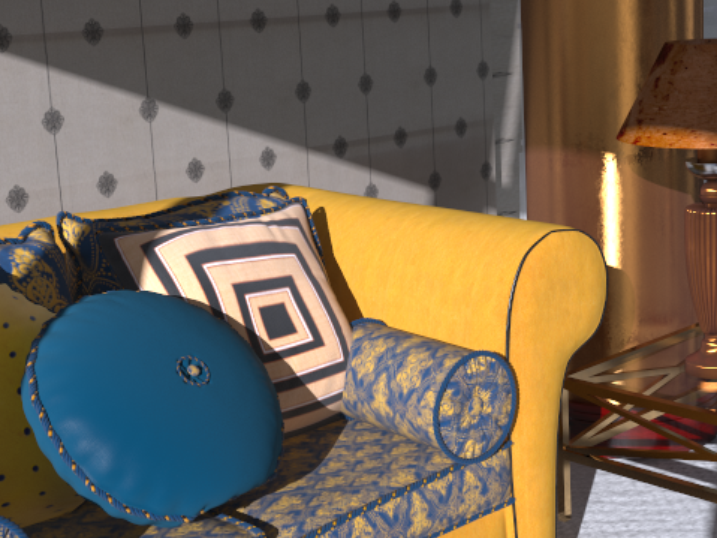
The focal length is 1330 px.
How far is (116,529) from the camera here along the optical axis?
231 centimetres

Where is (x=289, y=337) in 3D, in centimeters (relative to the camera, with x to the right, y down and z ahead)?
(-13, 13, 258)

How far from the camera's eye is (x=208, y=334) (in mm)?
2346

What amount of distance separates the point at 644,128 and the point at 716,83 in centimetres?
19

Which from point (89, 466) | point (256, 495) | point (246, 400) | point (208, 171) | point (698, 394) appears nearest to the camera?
point (89, 466)

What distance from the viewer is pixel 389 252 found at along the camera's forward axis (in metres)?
2.83

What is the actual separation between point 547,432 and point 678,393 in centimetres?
872

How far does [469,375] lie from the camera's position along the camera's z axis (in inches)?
97.2

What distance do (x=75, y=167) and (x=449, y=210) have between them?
72.6 inches

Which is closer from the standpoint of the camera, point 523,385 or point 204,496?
point 204,496

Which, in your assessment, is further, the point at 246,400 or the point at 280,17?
the point at 280,17

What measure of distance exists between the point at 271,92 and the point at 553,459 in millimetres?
2462

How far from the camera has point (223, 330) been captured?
94.4 inches

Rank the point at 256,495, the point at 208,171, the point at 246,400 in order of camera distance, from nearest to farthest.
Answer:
1. the point at 246,400
2. the point at 256,495
3. the point at 208,171

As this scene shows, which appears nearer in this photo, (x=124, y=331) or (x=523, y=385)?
(x=124, y=331)

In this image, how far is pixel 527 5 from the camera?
352 centimetres

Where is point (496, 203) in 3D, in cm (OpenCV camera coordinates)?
(59, -28, 569)

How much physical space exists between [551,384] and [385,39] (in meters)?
2.75

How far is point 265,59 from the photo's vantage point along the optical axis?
15.7ft

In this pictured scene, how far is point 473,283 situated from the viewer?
262 centimetres

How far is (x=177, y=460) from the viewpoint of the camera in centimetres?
215

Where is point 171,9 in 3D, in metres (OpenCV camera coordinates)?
(-0.62, -0.87, 4.50)

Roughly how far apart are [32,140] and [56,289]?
1799 millimetres
